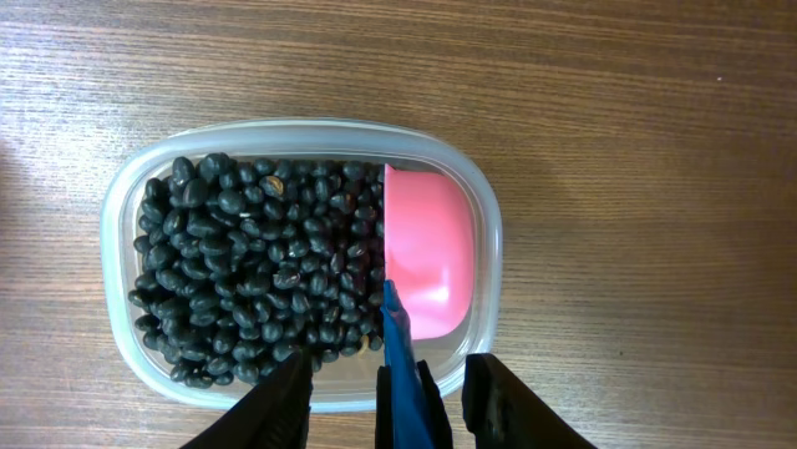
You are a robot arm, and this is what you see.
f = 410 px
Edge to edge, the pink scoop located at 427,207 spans 3 cm.
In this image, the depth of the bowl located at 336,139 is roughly 16 cm.
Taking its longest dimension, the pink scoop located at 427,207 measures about 6 cm.
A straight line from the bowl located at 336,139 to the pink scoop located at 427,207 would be 4 cm long.
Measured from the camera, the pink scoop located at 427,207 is 15 cm away.
